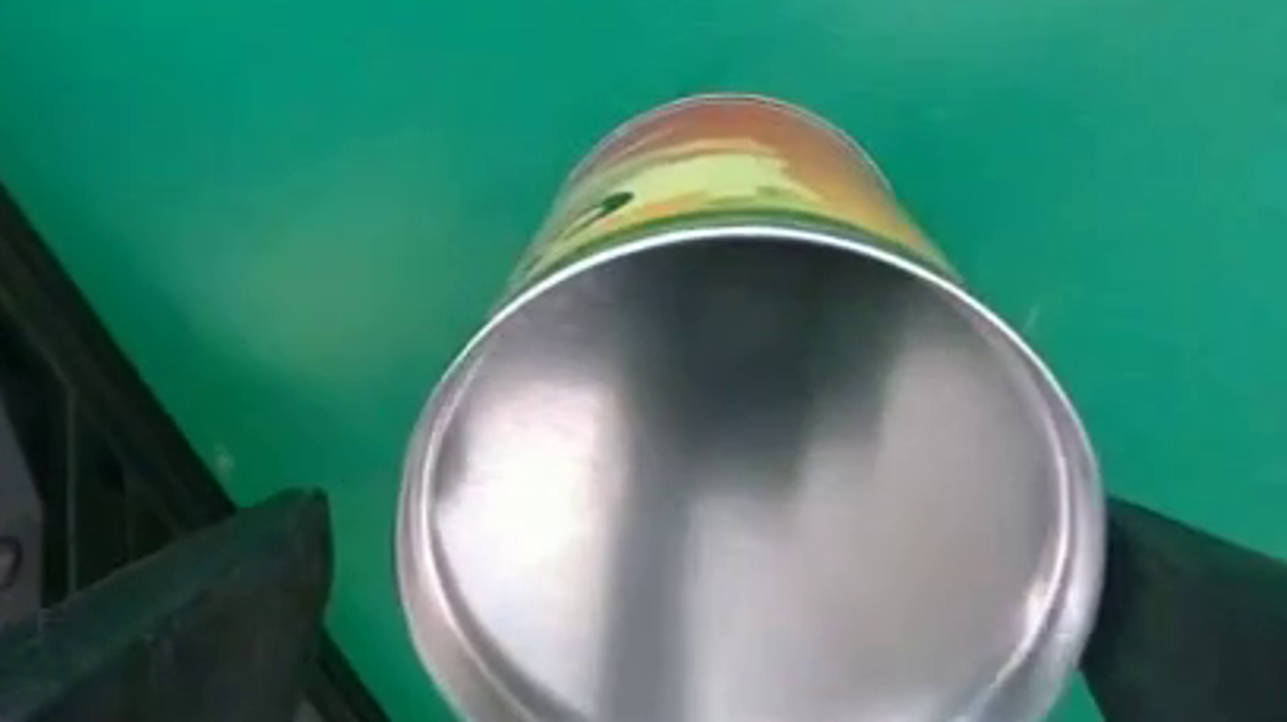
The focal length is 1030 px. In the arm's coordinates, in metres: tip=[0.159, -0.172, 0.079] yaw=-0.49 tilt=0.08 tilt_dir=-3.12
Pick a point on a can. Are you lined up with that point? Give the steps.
Can: at (749, 534)
Going straight down, the gripper lands at: (696, 531)
Error right in the picture ≈ 0.004 m
Error up in the picture ≈ 0.007 m
Picture right, in the arm's axes = (cos(yaw), sin(yaw)) = (cos(-0.49), sin(-0.49)) = (0.882, -0.471)
Picture up, in the arm's axes = (-sin(yaw), cos(yaw)) = (0.471, 0.882)
Move = error right * picture right + error up * picture up = 0.004 * (0.882, -0.471) + 0.007 * (0.471, 0.882) = (0.007, 0.004) m
Target = tip + move = (0.159, -0.172) + (0.007, 0.004) = (0.166, -0.168) m
Length of the move = sqrt(0.007^2 + 0.004^2) = 0.008 m
Lined up (within 0.02 m)? 0.008 < 0.02, so yes
